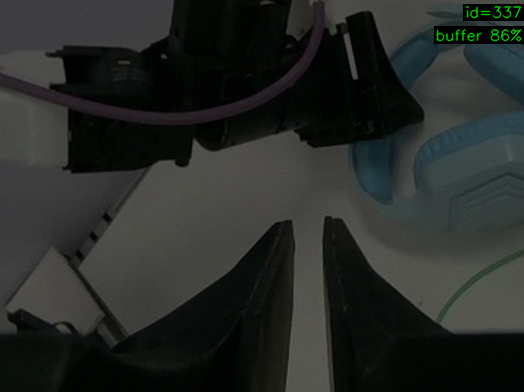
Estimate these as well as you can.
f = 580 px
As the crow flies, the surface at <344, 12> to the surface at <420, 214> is 34.9 cm.
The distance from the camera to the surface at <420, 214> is 39.9 cm.
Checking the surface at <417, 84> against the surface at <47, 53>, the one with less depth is the surface at <47, 53>.
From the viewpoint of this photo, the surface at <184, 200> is 68.1 cm away.
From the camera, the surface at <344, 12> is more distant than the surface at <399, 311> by 57.7 cm.
